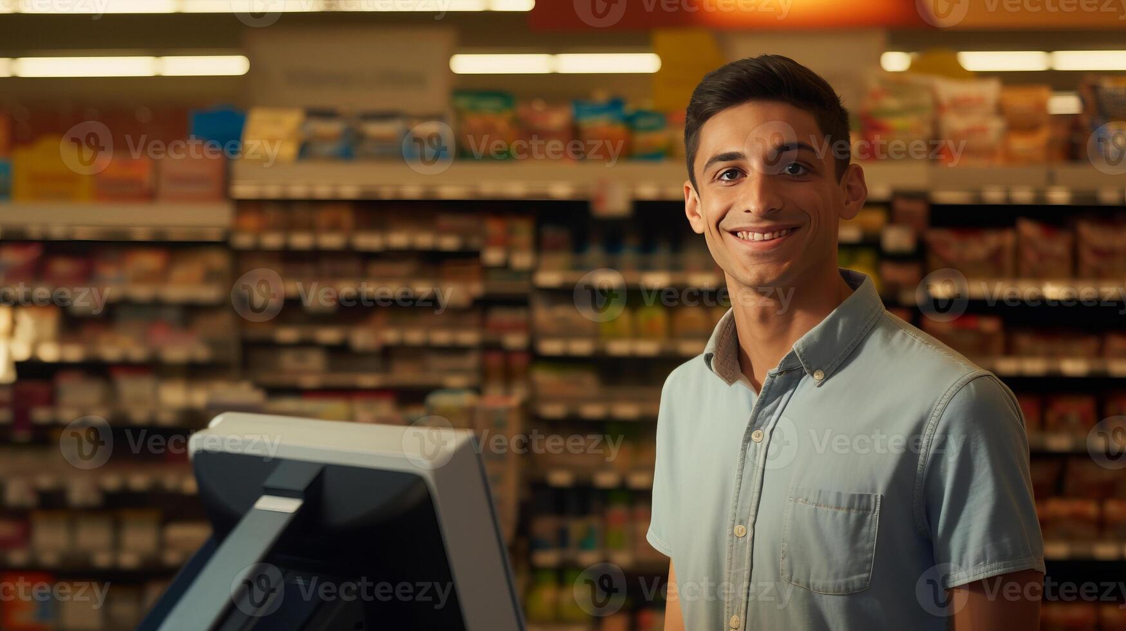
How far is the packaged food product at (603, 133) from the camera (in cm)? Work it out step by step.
Edges: (609, 98), (608, 161)
Physical size ≈ 32.0 cm
Size in pixels = √((609 − 608)² + (161 − 98)²) = 63 px
Focal length ≈ 750 px
Distance from the camera = focal length × physical size / size in pixels = 750 × 32.0 / 63 = 381.0 cm
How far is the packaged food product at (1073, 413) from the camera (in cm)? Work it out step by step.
Edges: (1044, 414), (1097, 414)
Physical size ≈ 24.6 cm
Size in pixels = 1097 − 1044 = 53 px
Distance from the camera = focal length × physical size / size in pixels = 750 × 24.6 / 53 = 348.1 cm
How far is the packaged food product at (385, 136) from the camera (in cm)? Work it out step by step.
Edges: (356, 129), (407, 129)
Physical size ≈ 26.4 cm
Size in pixels = 407 − 356 = 51 px
Distance from the camera = focal length × physical size / size in pixels = 750 × 26.4 / 51 = 388.2 cm
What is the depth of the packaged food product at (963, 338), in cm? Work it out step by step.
Edges: (922, 328), (1003, 328)
Physical size ≈ 38.0 cm
Size in pixels = 1003 − 922 = 81 px
Distance from the camera = focal length × physical size / size in pixels = 750 × 38.0 / 81 = 351.9 cm
